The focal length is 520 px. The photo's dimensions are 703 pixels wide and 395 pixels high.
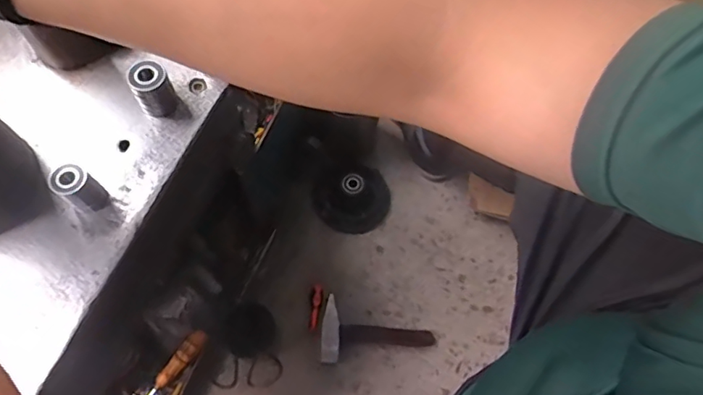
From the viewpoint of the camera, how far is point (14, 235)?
19.92 inches

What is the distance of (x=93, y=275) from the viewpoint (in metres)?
0.494

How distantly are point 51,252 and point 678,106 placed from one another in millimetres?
520

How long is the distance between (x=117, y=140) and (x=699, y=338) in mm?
539

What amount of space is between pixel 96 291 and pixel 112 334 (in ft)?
1.045

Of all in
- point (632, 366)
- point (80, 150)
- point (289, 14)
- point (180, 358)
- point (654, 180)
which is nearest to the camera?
point (654, 180)

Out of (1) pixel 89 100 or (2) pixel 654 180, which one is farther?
(1) pixel 89 100

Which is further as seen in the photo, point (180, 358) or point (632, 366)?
point (180, 358)

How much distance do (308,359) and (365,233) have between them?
0.259 m

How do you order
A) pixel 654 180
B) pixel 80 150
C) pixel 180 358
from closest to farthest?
pixel 654 180 → pixel 80 150 → pixel 180 358

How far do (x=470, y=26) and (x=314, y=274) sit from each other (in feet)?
2.452

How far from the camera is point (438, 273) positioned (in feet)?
3.199

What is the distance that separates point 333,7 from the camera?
25.6 cm

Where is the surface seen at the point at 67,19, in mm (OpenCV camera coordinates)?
(-166, -104, 304)

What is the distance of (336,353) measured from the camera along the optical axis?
879 millimetres

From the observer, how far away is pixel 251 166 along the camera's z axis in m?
0.938

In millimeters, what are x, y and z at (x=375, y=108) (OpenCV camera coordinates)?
(14, -52, 306)

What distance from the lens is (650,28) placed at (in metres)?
0.230

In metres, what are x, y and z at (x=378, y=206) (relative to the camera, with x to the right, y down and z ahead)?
(0.053, 0.018, 1.014)

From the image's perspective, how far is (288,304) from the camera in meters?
0.917

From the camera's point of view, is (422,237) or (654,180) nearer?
(654,180)

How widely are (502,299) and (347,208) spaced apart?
13.22 inches

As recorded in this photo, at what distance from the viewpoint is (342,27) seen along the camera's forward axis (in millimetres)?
258
